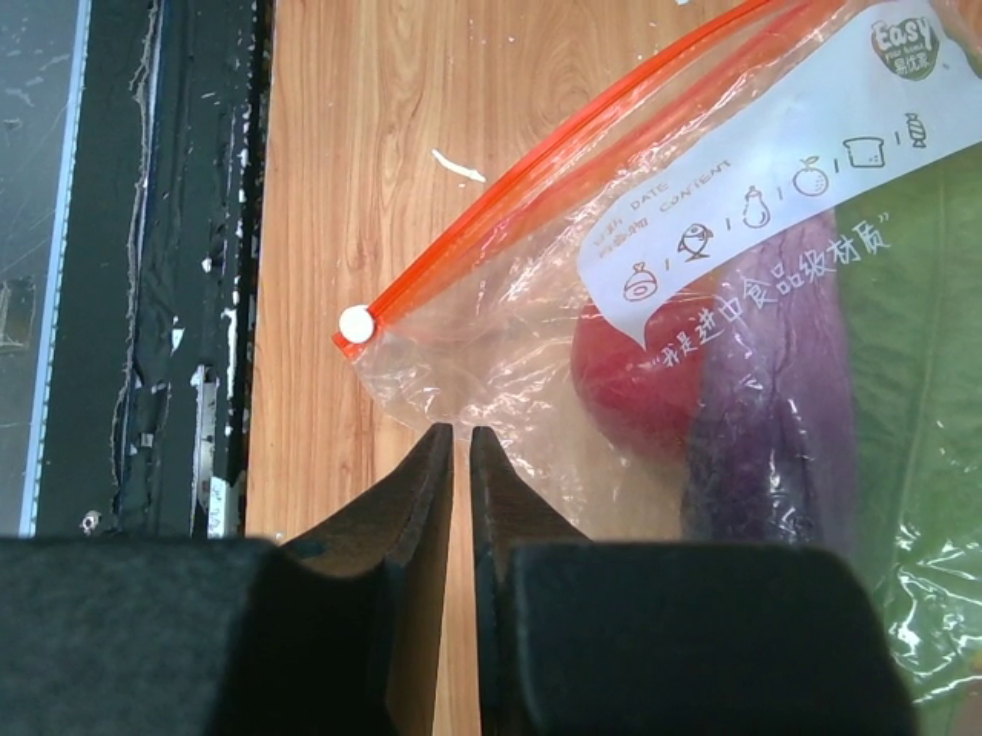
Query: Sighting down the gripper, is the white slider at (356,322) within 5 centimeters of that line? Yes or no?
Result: No
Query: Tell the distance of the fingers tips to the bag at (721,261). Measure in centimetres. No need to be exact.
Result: 8
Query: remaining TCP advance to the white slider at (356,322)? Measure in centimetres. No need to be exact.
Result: 10
